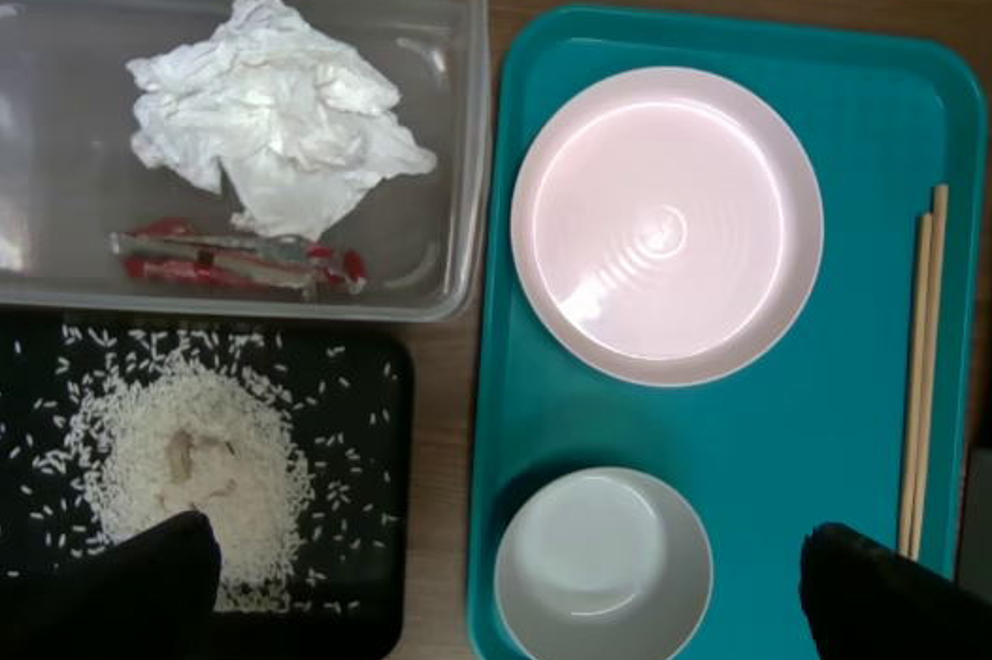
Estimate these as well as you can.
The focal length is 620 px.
Q: Give me the depth of the black tray at (319, 634). (Unit: centimetres) Return JSON.
A: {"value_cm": 36.6}
Q: How much space is there between your fingertips and the white bowl at (606, 553)? (Unit: centimetres) Return JSON.
A: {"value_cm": 30.5}
Q: How far must you still advance to be level with the large teal tray at (772, 442)? (Unit: centimetres) Return JSON.
A: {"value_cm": 24.7}
Q: Relative to my fingertips, how far to the side is the white plate at (668, 229)? (Unit: centimetres) Return JSON. Use signs: + is right.
A: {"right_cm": 9.6}
Q: What left-right and up-down translation of the end effector aligns it with the black tray at (319, 634), leaving depth alone? (Unit: centimetres) Return JSON. Use signs: + is right and up.
A: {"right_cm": -11.6, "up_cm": -25.2}
